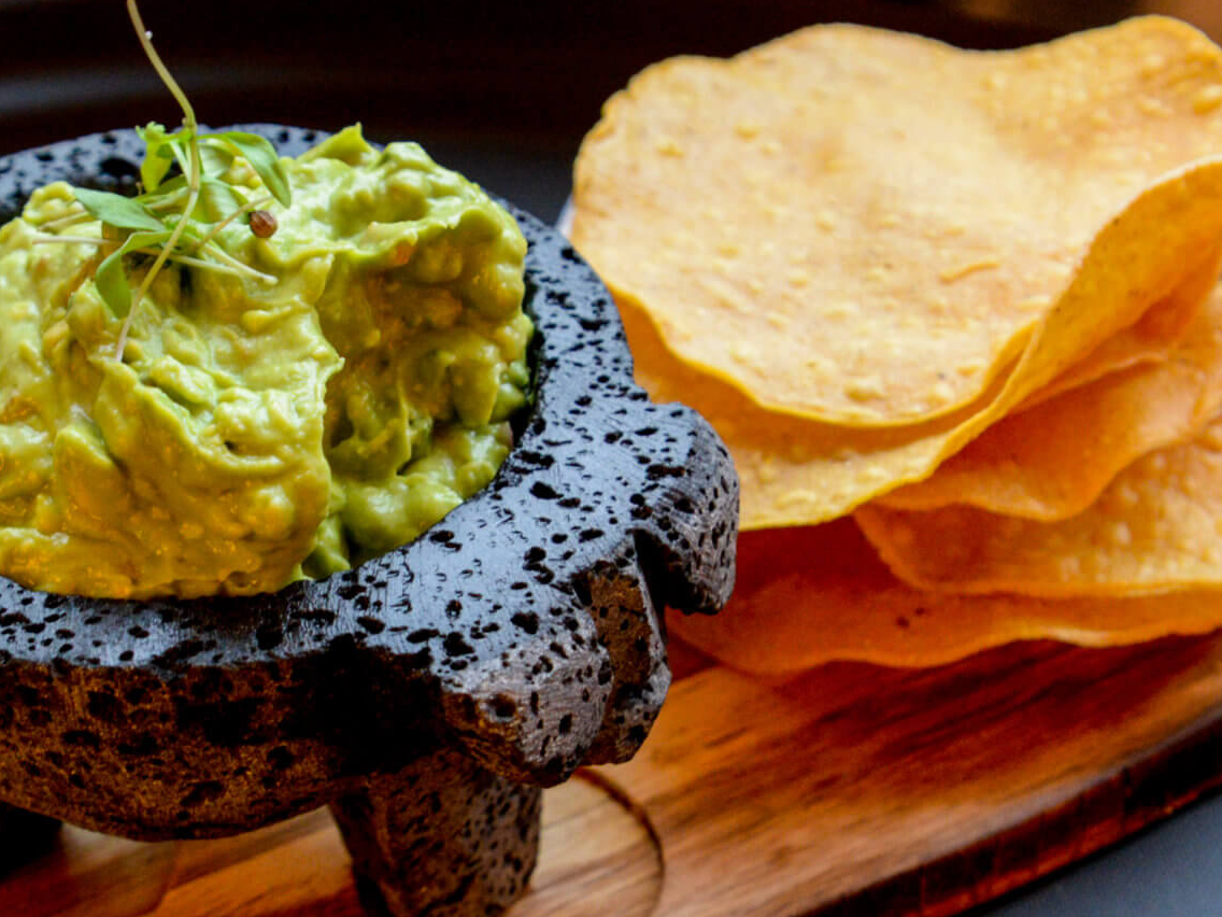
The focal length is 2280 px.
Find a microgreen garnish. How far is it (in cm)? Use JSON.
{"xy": [181, 199], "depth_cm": 30.9}
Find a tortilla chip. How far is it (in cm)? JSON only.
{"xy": [889, 199], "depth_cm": 42.2}
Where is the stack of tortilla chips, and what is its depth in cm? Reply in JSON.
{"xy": [977, 340], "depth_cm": 39.0}
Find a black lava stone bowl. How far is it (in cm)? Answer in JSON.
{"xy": [252, 674], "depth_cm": 29.1}
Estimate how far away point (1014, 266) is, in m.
0.401
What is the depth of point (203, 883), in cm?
36.1
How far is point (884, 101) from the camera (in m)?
0.447
